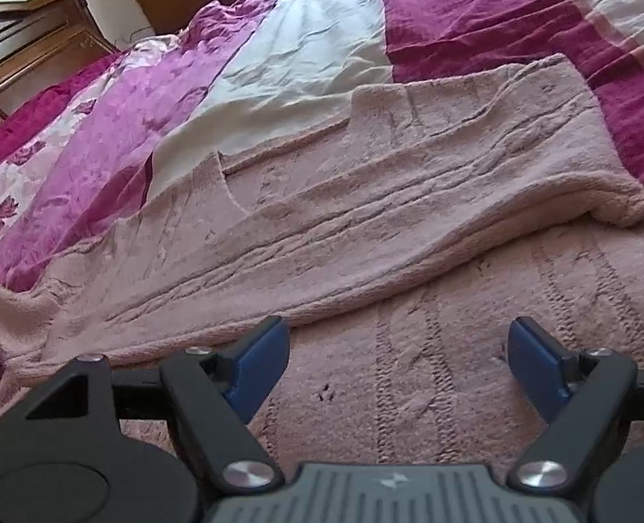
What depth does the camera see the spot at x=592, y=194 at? 18.3 cm
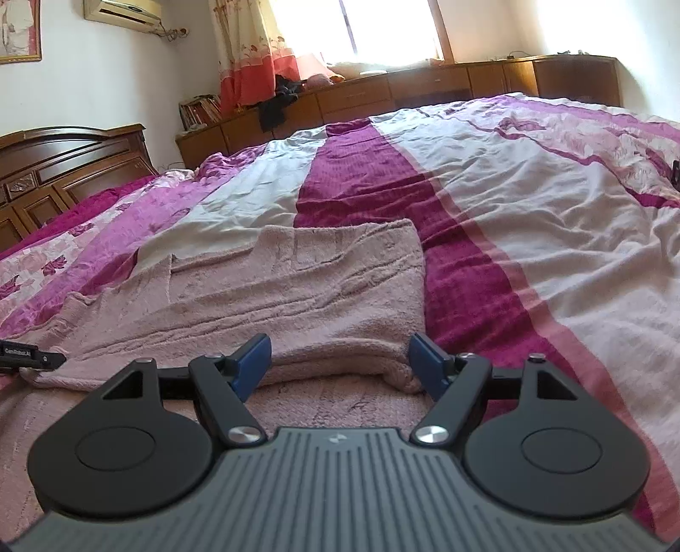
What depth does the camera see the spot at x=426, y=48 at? 217.8 cm
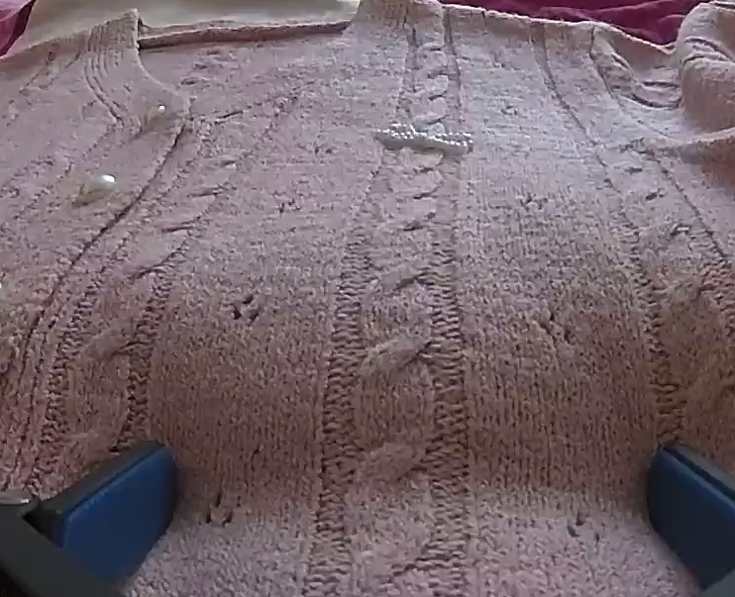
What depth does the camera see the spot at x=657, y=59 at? 33.5 cm
